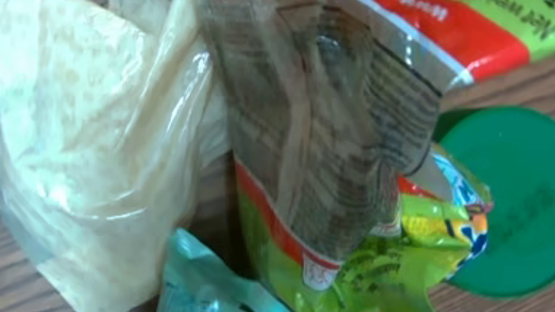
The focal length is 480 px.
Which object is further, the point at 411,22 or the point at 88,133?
the point at 88,133

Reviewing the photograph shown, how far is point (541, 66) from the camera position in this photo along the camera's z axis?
0.27 meters

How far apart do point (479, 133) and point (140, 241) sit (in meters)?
0.13

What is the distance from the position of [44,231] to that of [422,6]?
15.5 centimetres

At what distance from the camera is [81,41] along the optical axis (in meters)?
0.17

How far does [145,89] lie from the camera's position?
181mm

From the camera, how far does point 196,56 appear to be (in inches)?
7.46

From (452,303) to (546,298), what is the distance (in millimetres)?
57

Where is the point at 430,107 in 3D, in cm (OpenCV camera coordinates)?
(2.5, -0.8, 8.1)

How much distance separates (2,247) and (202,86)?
11.9cm

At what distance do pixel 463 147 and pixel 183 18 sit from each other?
0.11m

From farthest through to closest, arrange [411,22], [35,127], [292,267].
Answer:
[35,127], [292,267], [411,22]

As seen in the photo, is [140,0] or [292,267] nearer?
[292,267]

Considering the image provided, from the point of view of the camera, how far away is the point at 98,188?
179mm

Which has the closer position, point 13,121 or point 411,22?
point 411,22

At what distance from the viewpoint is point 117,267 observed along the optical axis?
7.43 inches

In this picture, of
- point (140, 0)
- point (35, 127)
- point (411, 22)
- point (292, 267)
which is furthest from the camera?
point (140, 0)

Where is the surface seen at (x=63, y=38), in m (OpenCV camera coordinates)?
(-0.082, -0.045, 0.174)

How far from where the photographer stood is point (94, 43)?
0.580 feet

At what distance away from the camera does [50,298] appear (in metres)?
0.21

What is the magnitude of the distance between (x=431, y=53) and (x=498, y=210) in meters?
0.11

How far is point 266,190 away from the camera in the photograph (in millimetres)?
156

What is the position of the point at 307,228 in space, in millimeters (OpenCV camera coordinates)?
(8, 21, 136)
